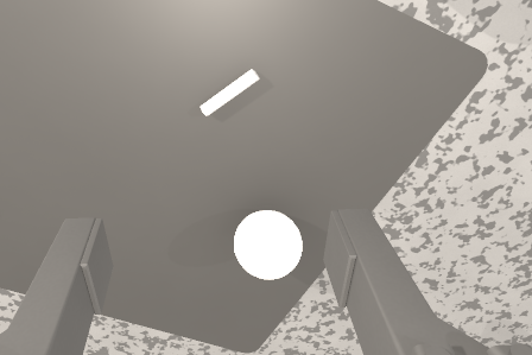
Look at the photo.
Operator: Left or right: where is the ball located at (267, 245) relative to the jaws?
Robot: right
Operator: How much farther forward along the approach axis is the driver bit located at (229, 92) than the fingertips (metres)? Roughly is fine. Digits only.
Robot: 0.12
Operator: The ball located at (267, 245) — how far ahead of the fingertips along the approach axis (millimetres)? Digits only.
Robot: 85
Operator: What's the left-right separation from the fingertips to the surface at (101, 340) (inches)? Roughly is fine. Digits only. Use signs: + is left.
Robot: +4
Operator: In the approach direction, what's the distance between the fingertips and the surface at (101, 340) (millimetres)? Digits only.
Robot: 125
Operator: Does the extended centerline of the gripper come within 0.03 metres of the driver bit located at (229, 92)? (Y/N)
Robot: Y
